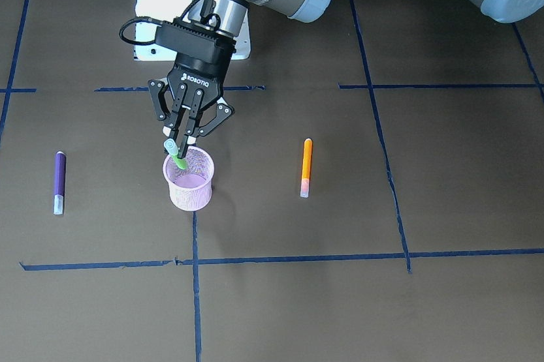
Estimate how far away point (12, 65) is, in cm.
100.0
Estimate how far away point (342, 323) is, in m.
0.800
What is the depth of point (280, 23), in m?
1.079
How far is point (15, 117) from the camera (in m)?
0.939
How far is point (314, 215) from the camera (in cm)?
88.7
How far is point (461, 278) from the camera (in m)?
0.845
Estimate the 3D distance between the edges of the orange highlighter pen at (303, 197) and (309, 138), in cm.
13.3
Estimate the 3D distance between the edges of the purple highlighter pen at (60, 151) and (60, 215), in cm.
13.4
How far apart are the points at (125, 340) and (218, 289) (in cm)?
18.2
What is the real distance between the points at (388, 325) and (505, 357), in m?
0.205
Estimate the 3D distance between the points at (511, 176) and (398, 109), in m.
0.270
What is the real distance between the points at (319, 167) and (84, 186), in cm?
47.2
